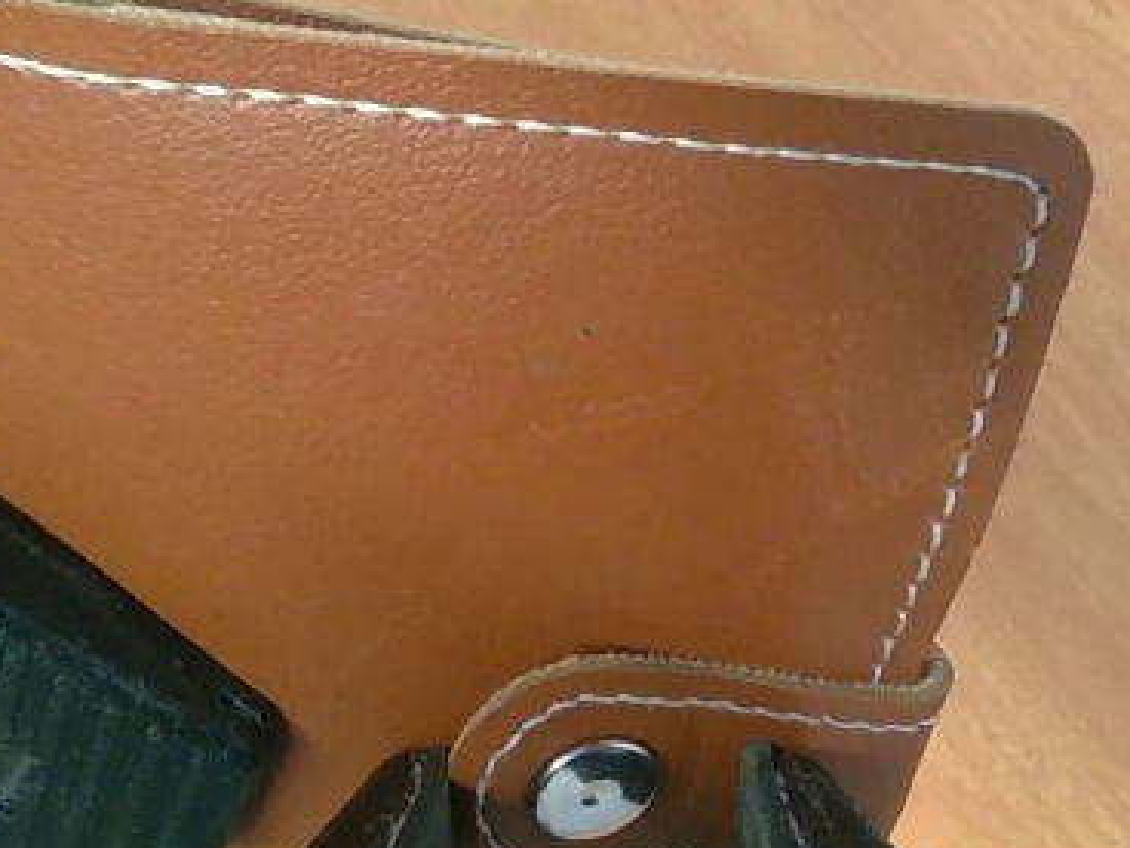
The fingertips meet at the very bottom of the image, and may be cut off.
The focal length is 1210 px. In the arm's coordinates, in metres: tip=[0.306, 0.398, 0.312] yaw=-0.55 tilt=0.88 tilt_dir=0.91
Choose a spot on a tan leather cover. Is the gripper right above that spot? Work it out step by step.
Tan leather cover: pixel (532, 407)
Spot straight below the gripper: (597, 812)
Offset right in the image ≈ -0.009 m
Offset up in the image ≈ 0.022 m
Image right, in the arm's axes = (cos(yaw), sin(yaw)) = (cos(-0.55), sin(-0.55)) = (0.853, -0.523)
Image up, in the arm's axes = (-sin(yaw), cos(yaw)) = (0.523, 0.853)
Move = offset right * image right + offset up * image up = -0.009 * (0.853, -0.523) + 0.022 * (0.523, 0.853) = (0.004, 0.023) m
Target = tip + move = (0.306, 0.398) + (0.004, 0.023) = (0.310, 0.421) m
Length of the move = sqrt(0.004^2 + 0.023^2) = 0.023 m
Lined up (within 0.02 m)? 0.023 >= 0.02, so no
